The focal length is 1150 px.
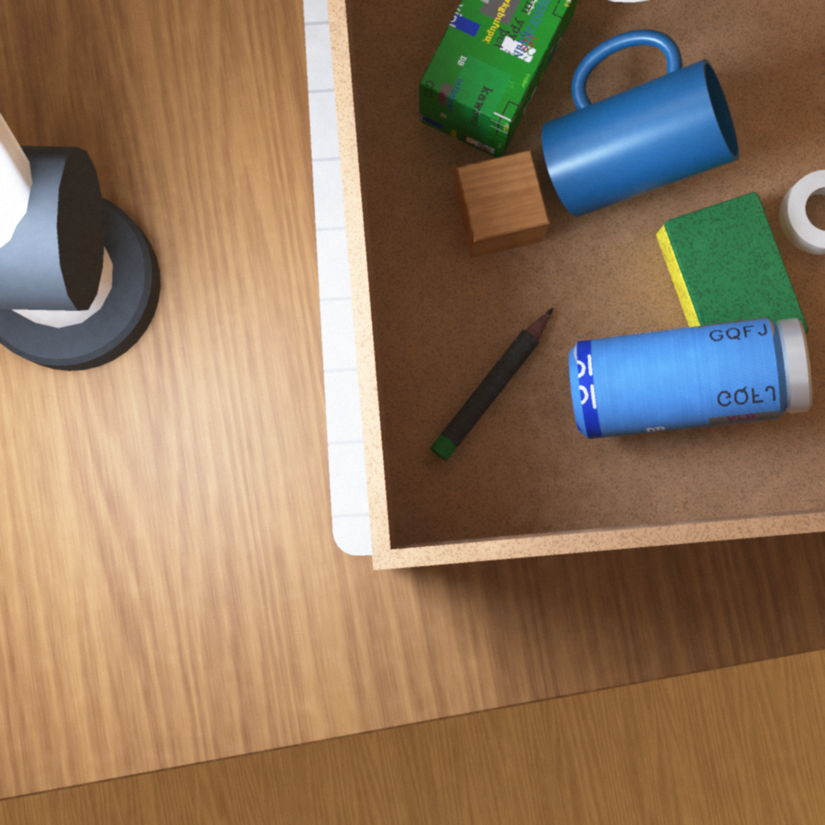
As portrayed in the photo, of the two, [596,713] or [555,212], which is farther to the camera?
[596,713]

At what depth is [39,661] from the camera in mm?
798

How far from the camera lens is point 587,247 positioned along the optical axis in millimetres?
822

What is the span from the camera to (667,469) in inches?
31.72

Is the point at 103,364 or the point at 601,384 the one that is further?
the point at 103,364

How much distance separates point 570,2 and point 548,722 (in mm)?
982

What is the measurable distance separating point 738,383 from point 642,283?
133mm

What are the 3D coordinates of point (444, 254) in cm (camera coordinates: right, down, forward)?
(2.3, -11.3, 82.2)

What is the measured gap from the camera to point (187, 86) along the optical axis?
0.84 meters

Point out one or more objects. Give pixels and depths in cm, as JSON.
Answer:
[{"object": "block", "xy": [501, 204], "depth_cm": 77.2}, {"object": "marker", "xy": [489, 388], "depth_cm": 79.7}]

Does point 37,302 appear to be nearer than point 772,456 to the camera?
Yes

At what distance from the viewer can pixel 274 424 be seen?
0.81 m

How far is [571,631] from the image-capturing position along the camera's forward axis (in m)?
0.80

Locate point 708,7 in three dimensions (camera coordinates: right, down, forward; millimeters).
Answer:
(216, -296, 839)

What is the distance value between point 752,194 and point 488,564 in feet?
1.03

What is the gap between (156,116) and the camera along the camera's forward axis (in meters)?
0.84

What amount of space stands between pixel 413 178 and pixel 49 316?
27.1 centimetres

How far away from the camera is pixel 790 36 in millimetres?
837
